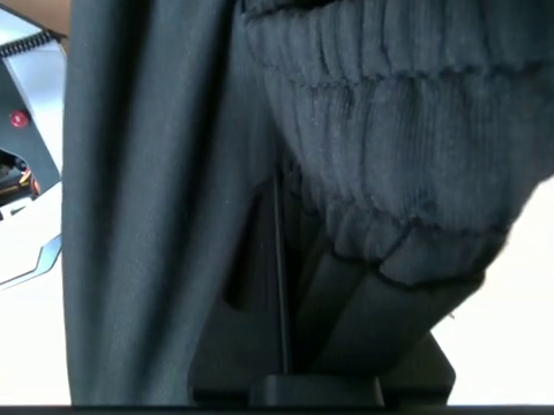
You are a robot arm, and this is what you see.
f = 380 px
Measured from the camera, the farther of pixel column 15, row 302 and pixel column 13, row 32 is pixel column 15, row 302.
The distance of pixel column 553, row 325 from pixel column 1, row 213 is about 125 cm.
The camera depth at pixel column 553, row 325 is 86 cm.
